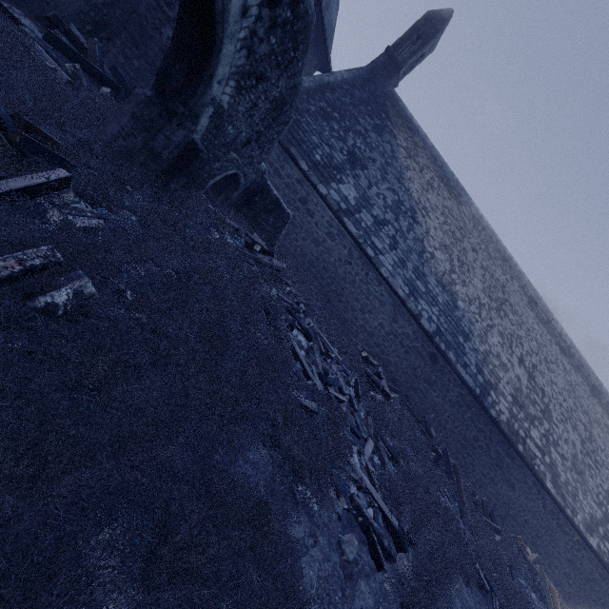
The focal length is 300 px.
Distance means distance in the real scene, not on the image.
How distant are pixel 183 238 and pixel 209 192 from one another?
13.9 feet

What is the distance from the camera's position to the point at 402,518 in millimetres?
6000

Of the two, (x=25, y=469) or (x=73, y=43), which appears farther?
(x=73, y=43)

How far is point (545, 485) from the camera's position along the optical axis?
13.1m

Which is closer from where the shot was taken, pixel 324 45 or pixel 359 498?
pixel 359 498

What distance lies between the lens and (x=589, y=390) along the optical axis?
17.8 m

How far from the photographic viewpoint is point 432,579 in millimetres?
5191

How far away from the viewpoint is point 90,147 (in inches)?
197

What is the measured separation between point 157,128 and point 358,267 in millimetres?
8650

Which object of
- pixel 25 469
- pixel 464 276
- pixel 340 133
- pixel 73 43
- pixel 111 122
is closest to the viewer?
pixel 25 469

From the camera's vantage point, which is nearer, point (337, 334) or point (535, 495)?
point (337, 334)

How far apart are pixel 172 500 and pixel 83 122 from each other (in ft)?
19.9

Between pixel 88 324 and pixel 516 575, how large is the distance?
50.0ft

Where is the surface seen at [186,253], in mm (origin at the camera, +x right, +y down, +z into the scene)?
(-2139, -927, 5543)

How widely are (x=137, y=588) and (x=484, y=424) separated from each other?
14471 mm

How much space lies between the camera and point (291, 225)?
12.3 m

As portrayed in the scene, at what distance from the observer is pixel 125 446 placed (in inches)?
101

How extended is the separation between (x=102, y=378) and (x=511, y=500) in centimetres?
1754

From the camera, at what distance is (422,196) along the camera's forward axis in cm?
1478

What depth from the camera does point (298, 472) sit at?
4.21 meters

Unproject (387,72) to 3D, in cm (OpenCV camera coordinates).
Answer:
(423, -1177, 1547)

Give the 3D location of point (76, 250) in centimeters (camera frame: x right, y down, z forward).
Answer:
(-246, -58, 328)

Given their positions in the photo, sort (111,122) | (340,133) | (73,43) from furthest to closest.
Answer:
(340,133) > (73,43) > (111,122)
